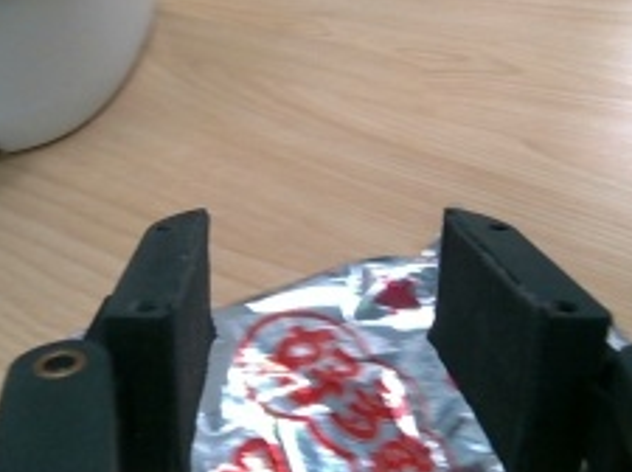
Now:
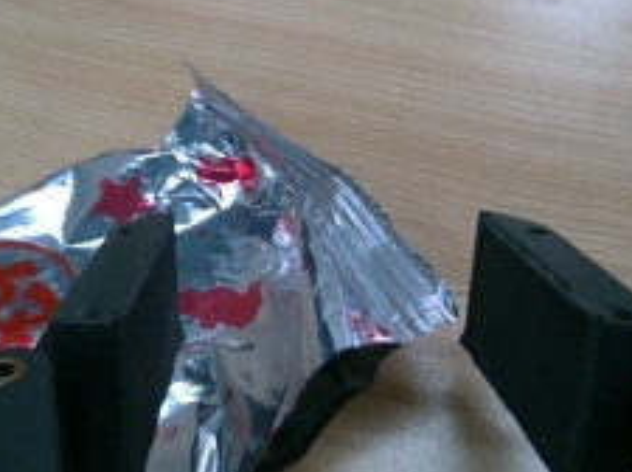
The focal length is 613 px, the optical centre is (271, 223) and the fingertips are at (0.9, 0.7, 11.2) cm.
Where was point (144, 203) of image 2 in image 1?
[414, 301]
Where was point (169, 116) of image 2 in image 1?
[416, 233]
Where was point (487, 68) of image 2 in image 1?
out of view
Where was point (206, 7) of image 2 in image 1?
[438, 149]
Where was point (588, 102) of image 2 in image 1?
out of view
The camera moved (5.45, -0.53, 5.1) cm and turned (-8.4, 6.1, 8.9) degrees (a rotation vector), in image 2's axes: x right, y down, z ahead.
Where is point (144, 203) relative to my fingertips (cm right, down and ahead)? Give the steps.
In image 1: (414, 301)
Lens distortion: small
Corrected for the turn = (414, 301) rotated by (8.4, -6.1, -8.9) degrees = (349, 193)
Parallax in x = 349 - 144 = 205 px
Pixels from centre = 349 - 271 = 78 px
Depth = (focal length × move right - pixels from centre × move ahead) / parallax = (613 × 5.45 - 78 × 5.1) / 205 = (3340.85 - 397.8) / 205 = 2943.05 / 205 = 14.4 cm
Right of the camera = (x - centre x) × depth / focal length = (144 - 271) × 14.4 / 613 = -3.0 cm
Down from the camera = (y - centre y) × depth / focal length = (203 - 223) × 14.4 / 613 = -0.5 cm
Offset = (right, down, depth) - fingertips = (-3.0, -0.5, 14.4) - (0.9, 0.7, 11.2) = (-3.9, -1.2, 3.2) cm
Between the fingers? no
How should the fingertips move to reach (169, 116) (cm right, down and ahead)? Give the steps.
In image 1: (416, 233)
Lens distortion: small
Corrected for the turn = (416, 233) rotated by (8.4, -6.1, -8.9) degrees = (343, 126)
Parallax in x = 343 - 169 = 174 px
Pixels from centre = 343 - 271 = 72 px
Depth = (focal length × move right - pixels from centre × move ahead) / parallax = (613 × 5.45 - 72 × 5.1) / 174 = (3340.85 - 367.2) / 174 = 2973.65 / 174 = 17.1 cm
Right of the camera = (x - centre x) × depth / focal length = (169 - 271) × 17.1 / 613 = -2.8 cm
Down from the camera = (y - centre y) × depth / focal length = (116 - 223) × 17.1 / 613 = -3.0 cm
Offset = (right, down, depth) - fingertips = (-2.8, -3.0, 17.1) - (0.9, 0.7, 11.2) = (-3.7, -3.7, 5.9) cm
Between the fingers? no
